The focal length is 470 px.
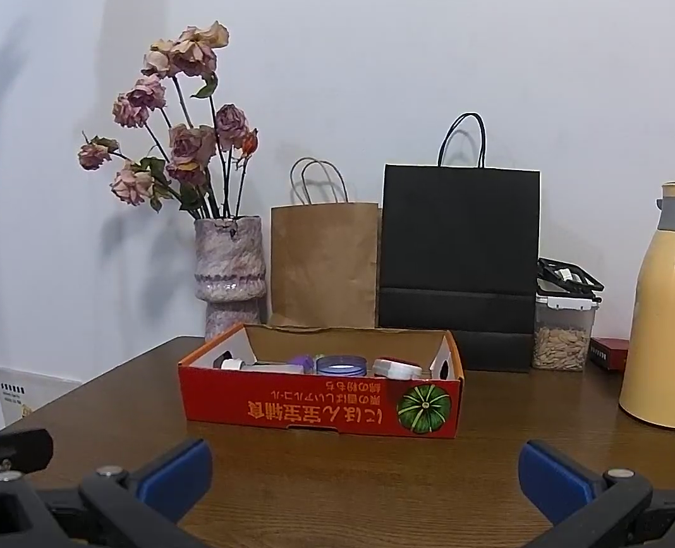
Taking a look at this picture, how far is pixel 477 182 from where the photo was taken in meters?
0.706

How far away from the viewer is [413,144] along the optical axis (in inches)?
32.42

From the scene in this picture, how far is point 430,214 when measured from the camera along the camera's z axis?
2.390 feet

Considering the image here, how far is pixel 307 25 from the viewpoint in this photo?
0.840 meters

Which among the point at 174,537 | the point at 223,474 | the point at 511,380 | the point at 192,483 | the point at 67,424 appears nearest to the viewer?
the point at 174,537

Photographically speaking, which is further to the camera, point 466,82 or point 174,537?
point 466,82

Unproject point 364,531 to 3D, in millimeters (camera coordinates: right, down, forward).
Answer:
(19, 198, 325)

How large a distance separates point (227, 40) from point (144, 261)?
0.550m

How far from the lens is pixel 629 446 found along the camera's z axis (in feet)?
1.421

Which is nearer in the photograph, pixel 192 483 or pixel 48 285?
pixel 192 483

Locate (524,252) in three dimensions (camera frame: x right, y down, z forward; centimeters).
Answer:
(28.9, -3.8, 68.9)

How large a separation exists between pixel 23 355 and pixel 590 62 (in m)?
1.546

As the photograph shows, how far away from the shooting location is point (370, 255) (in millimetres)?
798

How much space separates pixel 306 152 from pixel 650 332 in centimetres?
65.8

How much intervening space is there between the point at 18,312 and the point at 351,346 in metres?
1.000

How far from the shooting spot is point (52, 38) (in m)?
0.982

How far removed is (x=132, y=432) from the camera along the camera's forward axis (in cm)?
49.6
